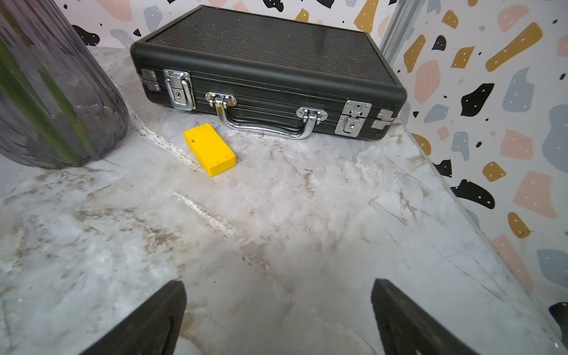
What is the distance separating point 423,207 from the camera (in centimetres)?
21.3

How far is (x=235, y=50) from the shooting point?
227 mm

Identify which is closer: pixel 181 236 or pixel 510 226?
pixel 181 236

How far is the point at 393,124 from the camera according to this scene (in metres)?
0.31

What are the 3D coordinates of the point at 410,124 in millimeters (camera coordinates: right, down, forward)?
(254, -94, 387)

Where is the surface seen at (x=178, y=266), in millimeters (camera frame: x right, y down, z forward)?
(-76, 64, 150)

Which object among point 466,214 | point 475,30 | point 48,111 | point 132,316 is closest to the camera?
point 132,316

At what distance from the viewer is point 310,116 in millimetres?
221

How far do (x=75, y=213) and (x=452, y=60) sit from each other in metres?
0.50

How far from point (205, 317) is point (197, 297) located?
0.01 metres

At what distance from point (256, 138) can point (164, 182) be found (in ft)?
0.36

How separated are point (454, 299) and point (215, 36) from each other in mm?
350

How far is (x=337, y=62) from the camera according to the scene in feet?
0.79

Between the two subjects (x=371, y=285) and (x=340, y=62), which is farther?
(x=340, y=62)

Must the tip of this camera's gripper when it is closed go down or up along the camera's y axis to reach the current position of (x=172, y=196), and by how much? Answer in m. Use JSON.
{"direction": "up", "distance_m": 0.033}

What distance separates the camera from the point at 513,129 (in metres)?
0.24

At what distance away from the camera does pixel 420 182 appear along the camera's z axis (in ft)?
0.77

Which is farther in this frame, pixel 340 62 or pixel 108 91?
pixel 340 62

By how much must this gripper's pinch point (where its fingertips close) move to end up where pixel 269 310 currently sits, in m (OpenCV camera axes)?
(-0.008, 0.038, 0.045)

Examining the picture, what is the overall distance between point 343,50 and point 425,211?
214mm

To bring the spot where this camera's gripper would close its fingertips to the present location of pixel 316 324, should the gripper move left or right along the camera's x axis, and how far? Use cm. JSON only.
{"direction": "right", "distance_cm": 2.5}

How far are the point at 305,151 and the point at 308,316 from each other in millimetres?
157

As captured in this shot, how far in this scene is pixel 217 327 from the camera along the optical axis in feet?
0.43

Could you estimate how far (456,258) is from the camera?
0.18m

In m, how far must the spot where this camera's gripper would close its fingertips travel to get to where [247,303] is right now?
0.06

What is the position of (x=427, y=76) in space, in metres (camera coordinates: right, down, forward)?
(0.260, -0.164, 0.350)

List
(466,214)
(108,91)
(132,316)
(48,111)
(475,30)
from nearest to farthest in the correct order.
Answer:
(132,316), (48,111), (108,91), (466,214), (475,30)
